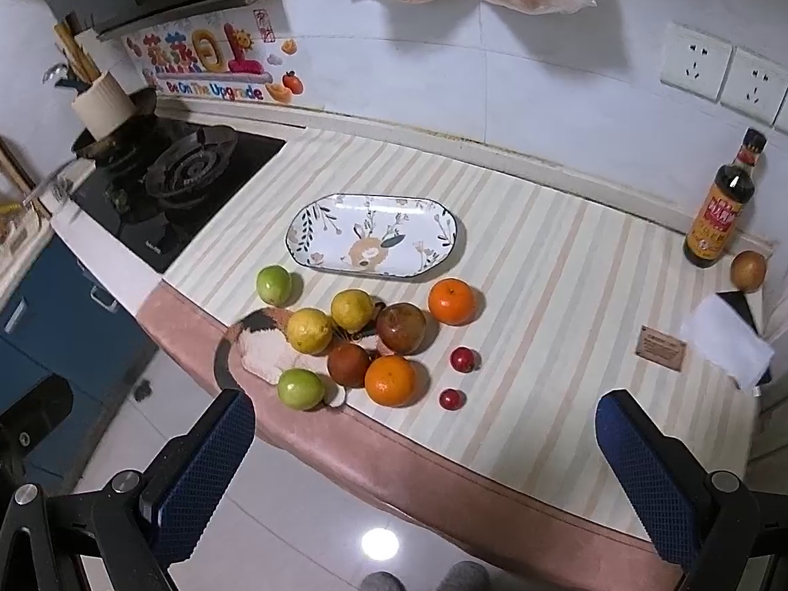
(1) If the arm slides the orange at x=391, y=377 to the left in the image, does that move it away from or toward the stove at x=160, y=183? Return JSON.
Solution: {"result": "toward"}
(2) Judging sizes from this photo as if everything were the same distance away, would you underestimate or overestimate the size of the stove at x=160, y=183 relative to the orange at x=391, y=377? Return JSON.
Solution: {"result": "underestimate"}
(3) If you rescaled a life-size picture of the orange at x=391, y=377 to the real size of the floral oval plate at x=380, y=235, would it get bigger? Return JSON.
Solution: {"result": "yes"}
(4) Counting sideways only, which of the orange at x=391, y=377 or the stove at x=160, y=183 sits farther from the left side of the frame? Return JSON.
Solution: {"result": "the orange"}
